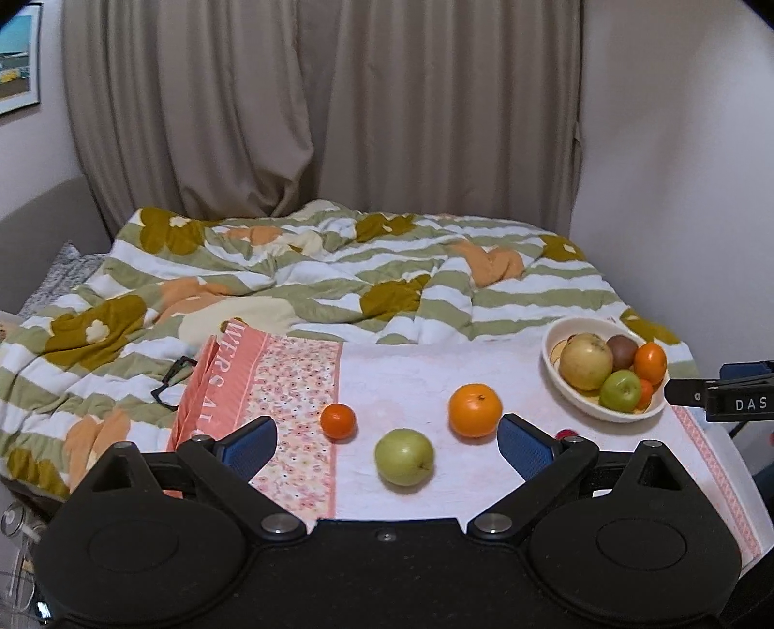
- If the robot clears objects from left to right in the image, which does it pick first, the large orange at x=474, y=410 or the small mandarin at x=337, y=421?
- The small mandarin
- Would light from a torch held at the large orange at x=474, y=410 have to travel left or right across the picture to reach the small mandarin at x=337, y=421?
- Left
